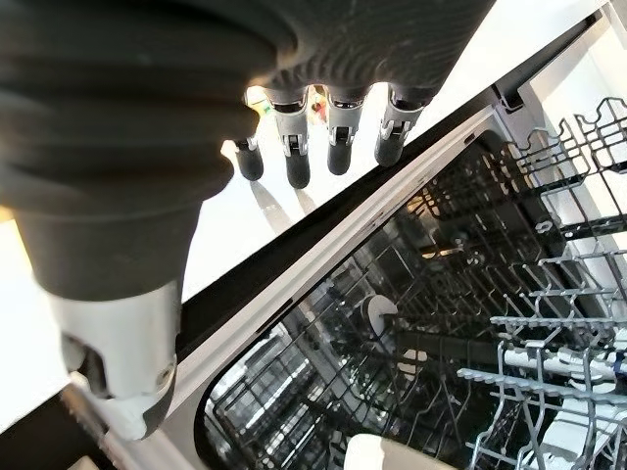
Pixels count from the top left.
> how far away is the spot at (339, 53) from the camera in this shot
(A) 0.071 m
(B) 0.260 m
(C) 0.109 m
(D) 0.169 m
A
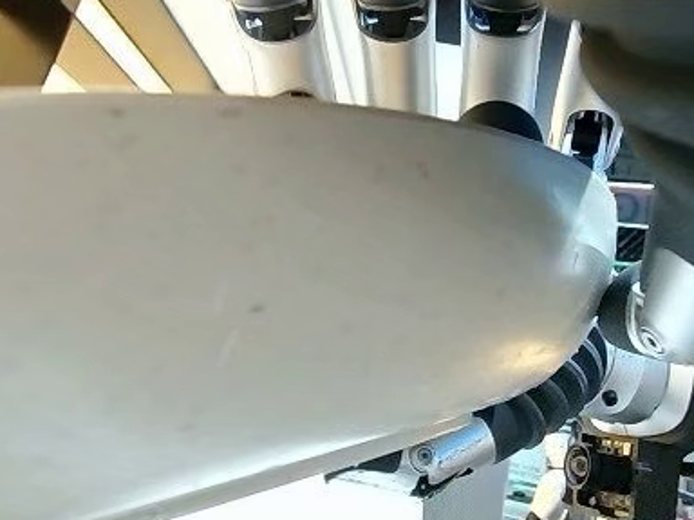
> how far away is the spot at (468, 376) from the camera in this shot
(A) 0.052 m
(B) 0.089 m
B
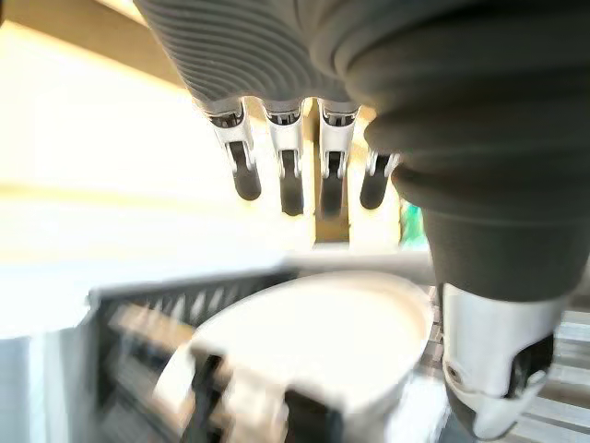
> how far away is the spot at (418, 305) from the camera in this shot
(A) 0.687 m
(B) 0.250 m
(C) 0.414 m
B
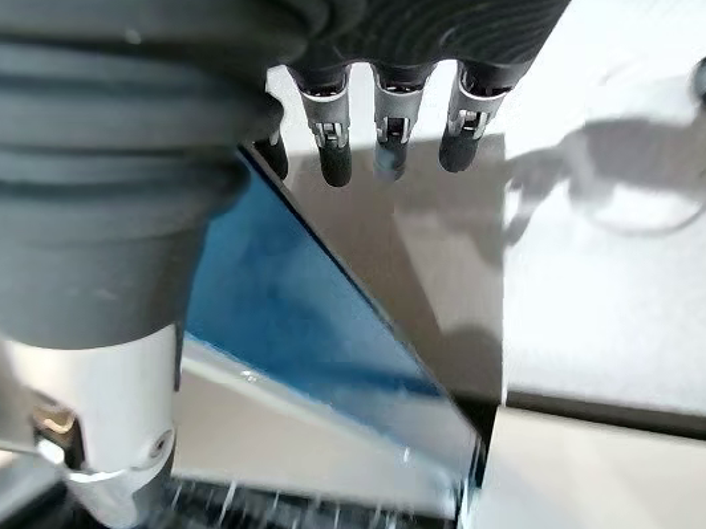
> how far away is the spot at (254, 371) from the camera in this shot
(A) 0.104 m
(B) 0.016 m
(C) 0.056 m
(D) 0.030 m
A
